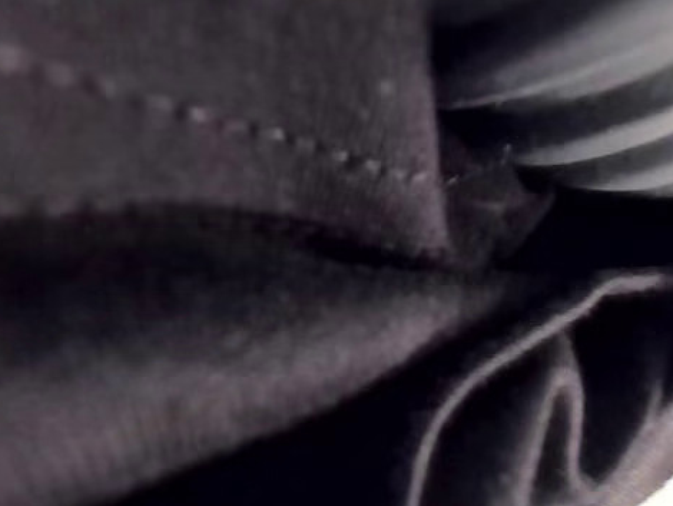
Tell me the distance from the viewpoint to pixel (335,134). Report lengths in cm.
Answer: Looks like 5.1 cm.
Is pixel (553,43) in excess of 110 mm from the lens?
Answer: No
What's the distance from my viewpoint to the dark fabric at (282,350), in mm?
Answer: Close to 49 mm.
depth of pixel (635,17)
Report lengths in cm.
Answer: Roughly 5.8 cm from the viewpoint.
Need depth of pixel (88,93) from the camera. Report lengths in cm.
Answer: Close to 4.3 cm.
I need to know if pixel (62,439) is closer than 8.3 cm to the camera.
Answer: Yes
